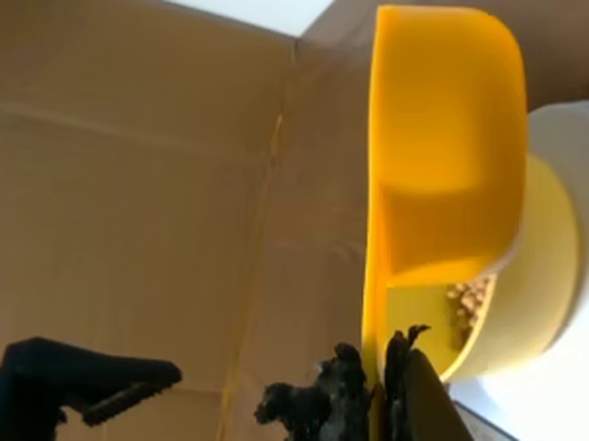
How far away from the viewer does the point at (352, 305) sit? Use cm.

Around 59.1 centimetres

please estimate depth for the point at (222, 259)
Use cm.

Around 104.2 centimetres

Depth to the point at (531, 311), please. Use cm.

Around 23.3 centimetres

Distance of the point at (236, 251) from the lens? Use cm.

Around 104.9 centimetres

Need depth of the point at (224, 224) from the camera. Use cm.

Around 104.4 centimetres

Is the point at (0, 383) or is the point at (140, 121) the farther one from the camera?

The point at (140, 121)

